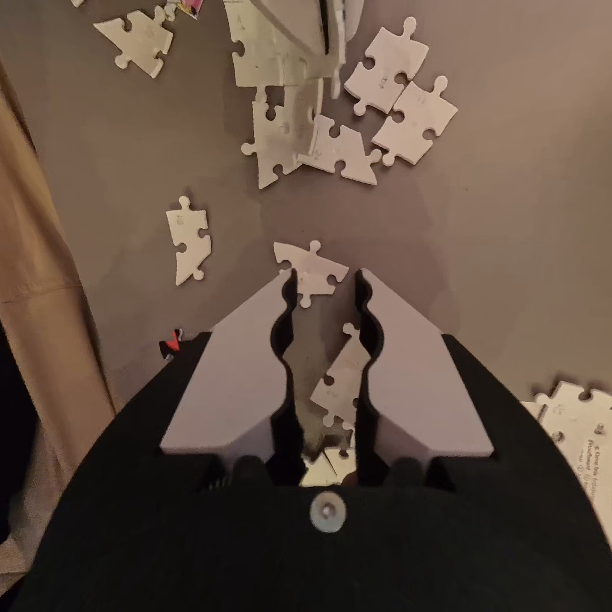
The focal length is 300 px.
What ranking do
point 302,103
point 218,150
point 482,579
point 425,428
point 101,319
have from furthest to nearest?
point 101,319 → point 218,150 → point 302,103 → point 425,428 → point 482,579

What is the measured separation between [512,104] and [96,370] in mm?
297

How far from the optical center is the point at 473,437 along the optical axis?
63 mm

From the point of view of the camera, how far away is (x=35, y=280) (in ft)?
0.752

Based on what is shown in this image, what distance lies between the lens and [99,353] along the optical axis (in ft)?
0.794

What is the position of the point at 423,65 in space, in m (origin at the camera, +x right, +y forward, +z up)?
(0.053, 0.131, 0.108)

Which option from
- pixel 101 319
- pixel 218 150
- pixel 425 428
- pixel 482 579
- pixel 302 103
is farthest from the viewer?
pixel 101 319

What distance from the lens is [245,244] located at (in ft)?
0.546

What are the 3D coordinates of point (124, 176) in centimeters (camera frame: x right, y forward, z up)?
(-10.2, 18.0, 7.4)

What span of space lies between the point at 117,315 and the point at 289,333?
13.9 centimetres

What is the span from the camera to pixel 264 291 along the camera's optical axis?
115 millimetres

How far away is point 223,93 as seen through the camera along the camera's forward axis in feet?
0.517

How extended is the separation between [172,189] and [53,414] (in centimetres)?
18.5

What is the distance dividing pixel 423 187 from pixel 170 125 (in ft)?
0.450

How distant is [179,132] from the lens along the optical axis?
0.167 m

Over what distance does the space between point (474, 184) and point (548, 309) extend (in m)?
0.067

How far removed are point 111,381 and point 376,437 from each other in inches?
9.18

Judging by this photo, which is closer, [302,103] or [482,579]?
[482,579]

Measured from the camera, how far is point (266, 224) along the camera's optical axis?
162 mm

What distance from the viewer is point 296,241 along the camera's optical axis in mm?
159

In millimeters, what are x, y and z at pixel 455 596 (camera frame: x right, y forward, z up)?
(20, 40, -39)

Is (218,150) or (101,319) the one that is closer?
(218,150)
